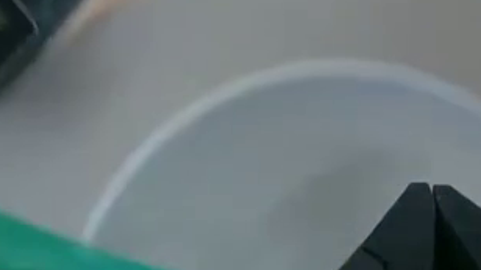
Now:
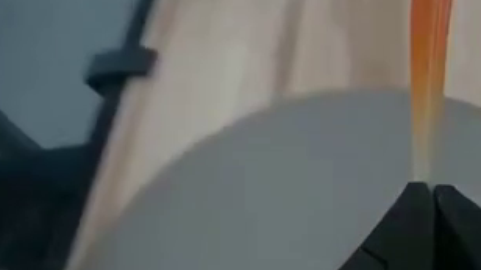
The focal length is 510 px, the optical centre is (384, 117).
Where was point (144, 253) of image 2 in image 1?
[159, 38]
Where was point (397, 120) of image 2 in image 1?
out of view
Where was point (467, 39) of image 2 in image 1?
out of view
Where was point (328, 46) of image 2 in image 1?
out of view
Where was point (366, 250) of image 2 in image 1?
on the gripper
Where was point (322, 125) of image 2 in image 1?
out of view
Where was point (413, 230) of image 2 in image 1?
on the gripper
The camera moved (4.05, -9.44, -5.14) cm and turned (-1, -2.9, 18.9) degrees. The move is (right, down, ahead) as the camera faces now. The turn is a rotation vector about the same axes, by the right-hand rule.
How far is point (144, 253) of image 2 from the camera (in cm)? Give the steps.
Match in image 1: (159, 38)
Lens distortion: small
Without the rotation = (159, 38) rotated by (1, 2.9, -18.9) degrees = (174, 102)
Parallax in y = 102 - 253 = -151 px
Pixels from centre = 102 - 117 = -15 px
Depth = (focal length * move down - pixels from centre * move ahead) / parallax = (510 * (-9.44) - (-15) * (-5.14)) / (-151) = (-4814.4 - 77.1) / (-151) = -4891.5 / (-151) = 32.4 cm
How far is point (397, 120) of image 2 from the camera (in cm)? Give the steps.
Match in image 1: out of view, so can't triangulate
Depth by eye: about 33.6 cm
